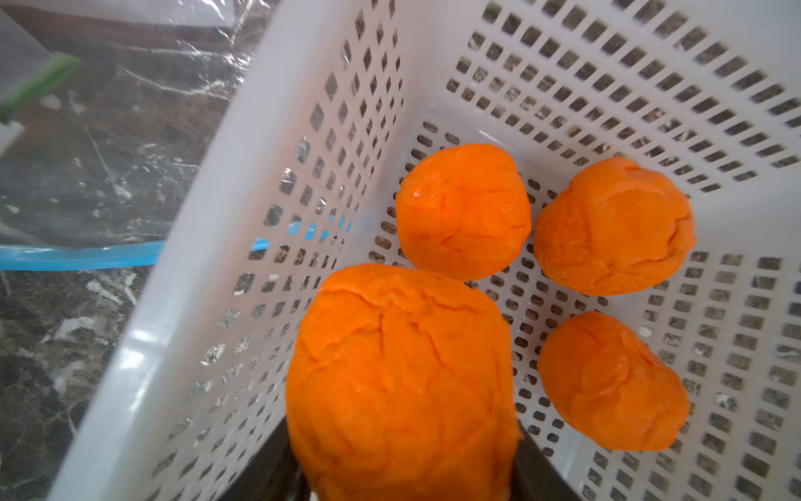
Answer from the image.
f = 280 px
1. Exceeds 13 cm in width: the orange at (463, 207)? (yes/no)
No.
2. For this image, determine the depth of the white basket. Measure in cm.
13.7
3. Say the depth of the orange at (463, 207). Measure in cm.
12.5
